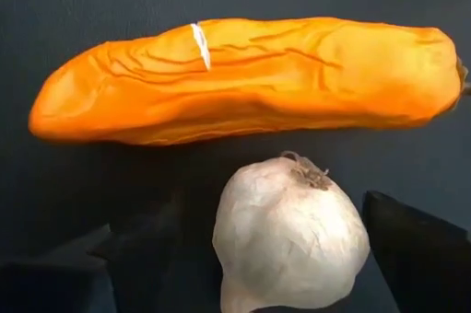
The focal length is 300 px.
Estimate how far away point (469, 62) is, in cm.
13.4
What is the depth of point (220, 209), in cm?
9.9
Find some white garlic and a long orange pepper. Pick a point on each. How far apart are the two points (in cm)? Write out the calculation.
White garlic: at (290, 230), depth: about 8.7 cm
Long orange pepper: at (249, 77), depth: about 8.5 cm
Difference across the image: about 4.6 cm
Depth difference = 8.7 - 8.5 = 0.2 cm
Total distance = sqrt(difference across the image^2 + depth difference^2) = sqrt(4.6^2 + 0.2^2) = 4.6 cm
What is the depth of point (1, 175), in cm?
10.3
